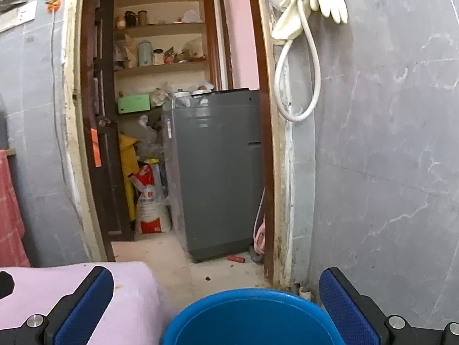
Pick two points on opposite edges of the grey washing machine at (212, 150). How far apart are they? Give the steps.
True size ≈ 83.6 cm
Opposite edges: (209, 93), (220, 255)
Size in pixels = √((220 - 209)² + (255 - 93)²) = 162 px
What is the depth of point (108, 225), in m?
1.564
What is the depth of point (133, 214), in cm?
169.6
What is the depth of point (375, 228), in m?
0.584
